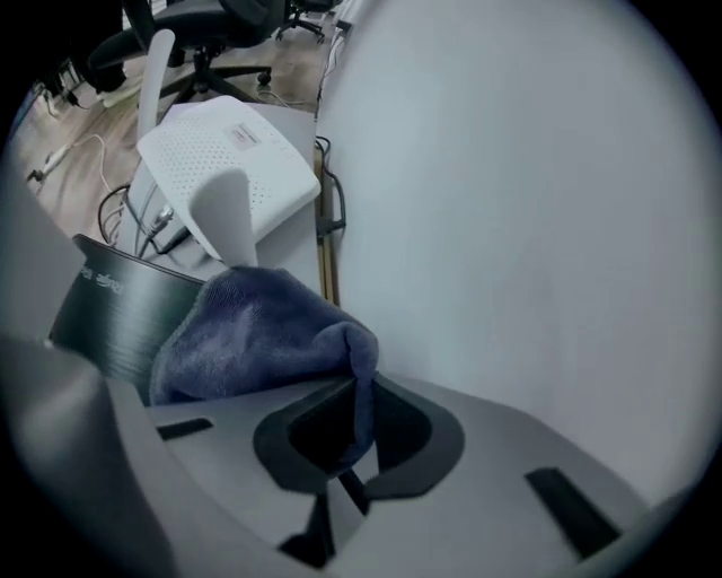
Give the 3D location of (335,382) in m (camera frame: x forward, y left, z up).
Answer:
(0.088, 0.016, -0.052)

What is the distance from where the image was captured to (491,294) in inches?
2.94

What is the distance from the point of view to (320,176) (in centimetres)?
28.7

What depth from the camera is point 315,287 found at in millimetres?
174

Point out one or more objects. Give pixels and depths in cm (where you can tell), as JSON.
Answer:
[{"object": "white router", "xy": [225, 165], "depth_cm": 9.7}, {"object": "black router", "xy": [112, 307]}, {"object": "dark blue cloth", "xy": [261, 333]}]

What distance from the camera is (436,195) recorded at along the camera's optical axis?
0.100 meters

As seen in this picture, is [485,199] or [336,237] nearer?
[485,199]

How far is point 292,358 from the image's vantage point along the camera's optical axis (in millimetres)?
95

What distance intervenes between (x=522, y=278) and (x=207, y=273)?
0.216 m

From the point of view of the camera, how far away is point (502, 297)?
70 millimetres

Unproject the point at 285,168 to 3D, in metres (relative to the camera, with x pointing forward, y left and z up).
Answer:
(0.124, 0.069, 0.106)

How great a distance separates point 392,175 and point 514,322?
145mm

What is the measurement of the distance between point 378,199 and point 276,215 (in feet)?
0.312

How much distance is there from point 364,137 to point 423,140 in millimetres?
115

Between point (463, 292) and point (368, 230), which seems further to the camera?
point (368, 230)

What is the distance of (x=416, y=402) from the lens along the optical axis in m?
0.064

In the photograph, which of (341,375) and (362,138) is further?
(362,138)

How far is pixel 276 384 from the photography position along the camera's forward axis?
9.1 cm
